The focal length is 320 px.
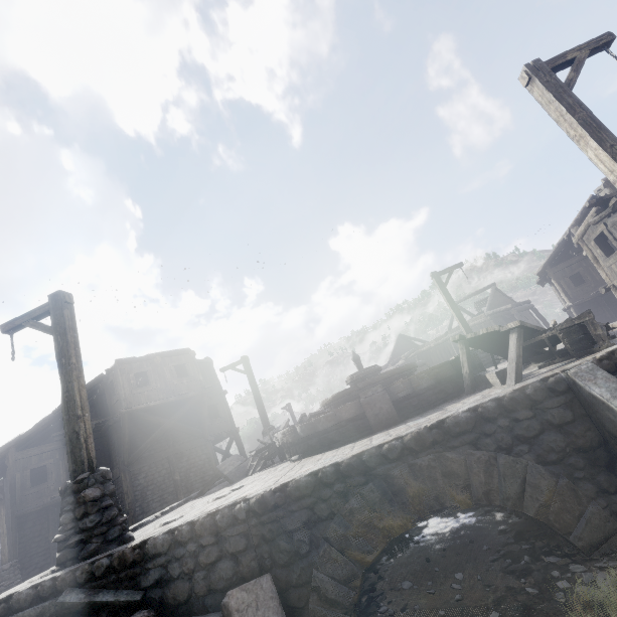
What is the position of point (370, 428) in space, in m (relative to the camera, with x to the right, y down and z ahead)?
(1.29, 2.48, 6.69)

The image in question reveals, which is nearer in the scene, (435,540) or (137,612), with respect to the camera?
(137,612)

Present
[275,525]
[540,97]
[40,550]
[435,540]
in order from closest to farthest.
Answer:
[275,525]
[435,540]
[540,97]
[40,550]

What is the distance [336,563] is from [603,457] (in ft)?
9.89

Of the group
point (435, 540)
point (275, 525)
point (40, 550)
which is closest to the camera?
point (275, 525)

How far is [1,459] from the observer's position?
1809 cm

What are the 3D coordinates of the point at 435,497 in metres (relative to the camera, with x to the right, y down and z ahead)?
(1.38, 2.07, 3.54)

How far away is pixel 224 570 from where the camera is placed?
3748 mm

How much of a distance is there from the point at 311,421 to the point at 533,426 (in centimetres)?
458

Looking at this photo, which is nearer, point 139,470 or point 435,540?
point 435,540

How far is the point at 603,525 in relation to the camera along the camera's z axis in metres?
3.23

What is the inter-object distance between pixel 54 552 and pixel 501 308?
37.0 m

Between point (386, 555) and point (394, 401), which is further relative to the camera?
point (394, 401)

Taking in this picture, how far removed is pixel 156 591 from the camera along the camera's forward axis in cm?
383

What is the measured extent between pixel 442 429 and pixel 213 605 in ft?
10.8

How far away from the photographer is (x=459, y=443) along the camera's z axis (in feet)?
12.0

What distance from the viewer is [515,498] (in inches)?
134

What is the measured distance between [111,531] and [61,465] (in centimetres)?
1826

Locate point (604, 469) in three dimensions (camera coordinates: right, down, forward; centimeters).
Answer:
(302, 165, 335)

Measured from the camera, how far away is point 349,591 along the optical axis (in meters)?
3.43

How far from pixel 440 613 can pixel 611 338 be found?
204 inches

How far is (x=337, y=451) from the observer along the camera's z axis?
5929mm

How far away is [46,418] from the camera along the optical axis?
62.2 feet
